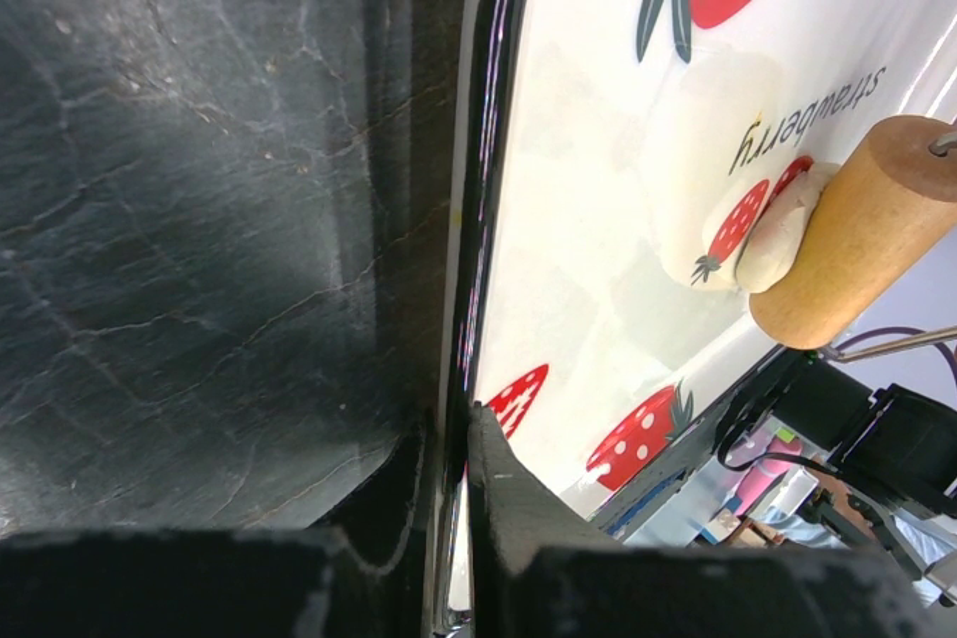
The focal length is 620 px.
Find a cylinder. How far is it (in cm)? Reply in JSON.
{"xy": [902, 191], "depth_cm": 19.4}
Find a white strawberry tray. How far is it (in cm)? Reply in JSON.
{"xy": [685, 98], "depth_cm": 14.1}
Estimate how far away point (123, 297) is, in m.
0.078
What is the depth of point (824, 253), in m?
0.228
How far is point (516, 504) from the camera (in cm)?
8.7
